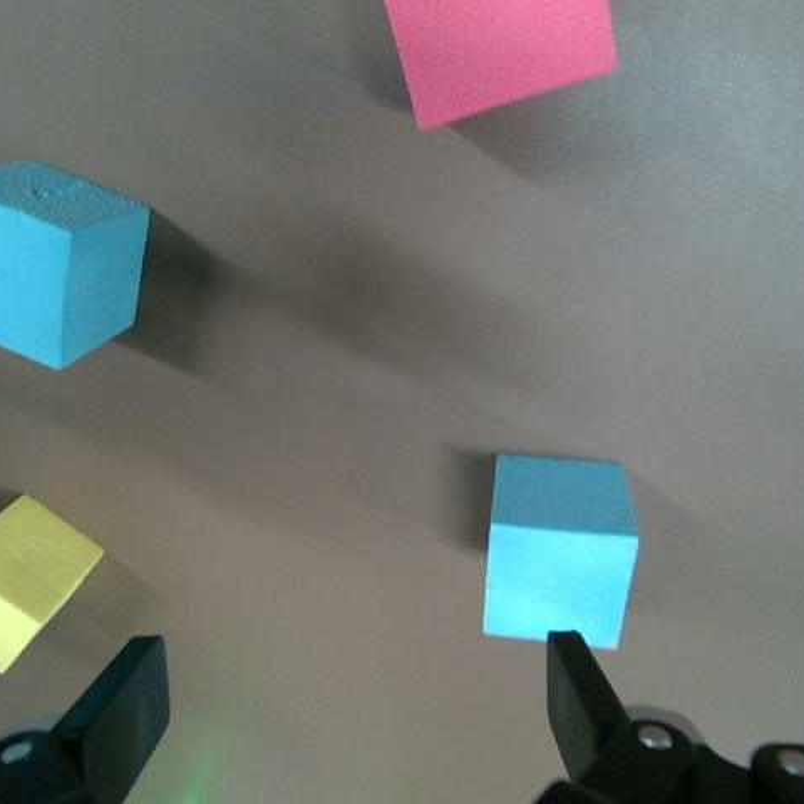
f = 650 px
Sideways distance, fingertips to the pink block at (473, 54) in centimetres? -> 3.3 cm to the right
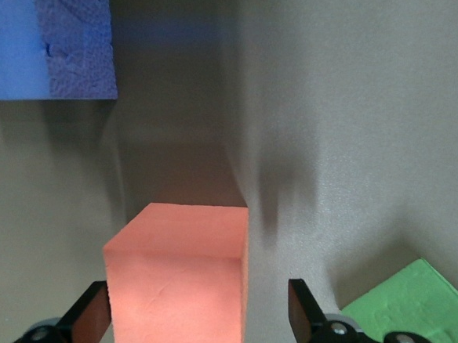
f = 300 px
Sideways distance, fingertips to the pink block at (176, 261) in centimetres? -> 0.7 cm to the left
